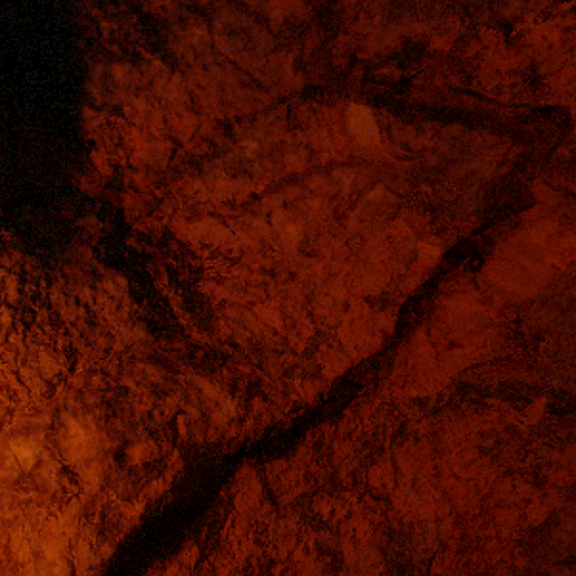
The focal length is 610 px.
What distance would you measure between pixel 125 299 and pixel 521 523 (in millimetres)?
1376

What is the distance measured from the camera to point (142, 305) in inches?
80.5

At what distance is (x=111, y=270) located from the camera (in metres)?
2.09

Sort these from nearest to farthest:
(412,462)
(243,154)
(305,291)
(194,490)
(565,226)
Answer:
(565,226) < (412,462) < (194,490) < (305,291) < (243,154)

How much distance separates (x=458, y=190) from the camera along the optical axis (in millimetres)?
1669

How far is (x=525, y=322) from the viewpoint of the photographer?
5.04ft

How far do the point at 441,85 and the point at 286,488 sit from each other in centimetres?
123

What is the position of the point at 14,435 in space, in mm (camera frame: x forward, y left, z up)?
(1971, 823, -464)

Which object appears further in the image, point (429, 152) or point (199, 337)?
point (199, 337)

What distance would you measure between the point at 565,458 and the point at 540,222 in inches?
24.3

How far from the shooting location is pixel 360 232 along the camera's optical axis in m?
1.83

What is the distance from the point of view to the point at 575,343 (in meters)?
1.47

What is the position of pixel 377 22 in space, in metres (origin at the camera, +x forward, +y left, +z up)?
(1.90, -0.28, 0.77)

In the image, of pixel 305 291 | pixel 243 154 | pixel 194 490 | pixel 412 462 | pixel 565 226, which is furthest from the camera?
pixel 243 154

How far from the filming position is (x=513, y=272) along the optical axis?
5.14ft

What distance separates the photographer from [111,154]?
2.23 metres

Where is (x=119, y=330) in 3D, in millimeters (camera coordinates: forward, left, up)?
(1999, 510, -144)

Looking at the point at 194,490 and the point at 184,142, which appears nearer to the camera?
the point at 194,490

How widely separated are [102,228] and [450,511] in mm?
1420

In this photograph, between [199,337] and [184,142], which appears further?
[184,142]

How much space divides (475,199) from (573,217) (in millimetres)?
260

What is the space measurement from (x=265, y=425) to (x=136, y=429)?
0.37 metres

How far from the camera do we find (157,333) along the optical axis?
1.99m
